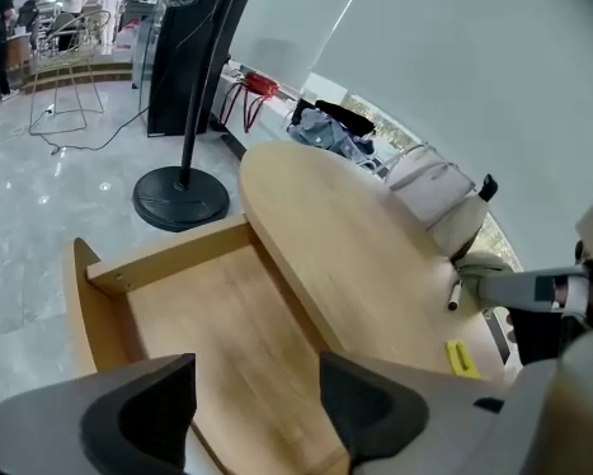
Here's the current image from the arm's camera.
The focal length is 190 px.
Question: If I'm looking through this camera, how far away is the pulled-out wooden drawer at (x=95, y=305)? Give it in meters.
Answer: 0.11 meters

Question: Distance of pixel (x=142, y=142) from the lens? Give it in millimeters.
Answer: 867 millimeters

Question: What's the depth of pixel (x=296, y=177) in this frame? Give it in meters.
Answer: 0.28 meters

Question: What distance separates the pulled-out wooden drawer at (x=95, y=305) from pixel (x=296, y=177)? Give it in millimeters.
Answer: 297 millimeters

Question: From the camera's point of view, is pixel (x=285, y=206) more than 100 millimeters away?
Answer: Yes

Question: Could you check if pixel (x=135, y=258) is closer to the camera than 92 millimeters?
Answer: No

